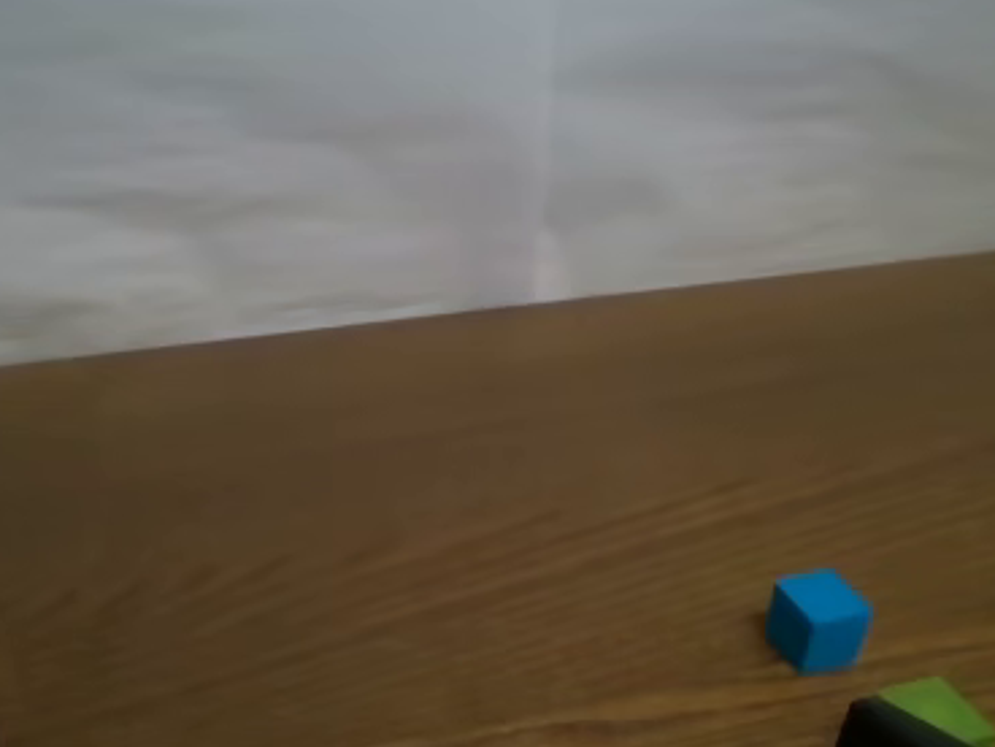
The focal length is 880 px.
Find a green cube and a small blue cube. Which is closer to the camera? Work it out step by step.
Green cube: at (926, 694), depth ~ 30.0 cm
Small blue cube: at (817, 613), depth ~ 33.4 cm
Depths: 30.0 < 33.4
Closer: green cube
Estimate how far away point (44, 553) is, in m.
0.421
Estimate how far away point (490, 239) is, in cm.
64.6
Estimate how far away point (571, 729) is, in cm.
32.2
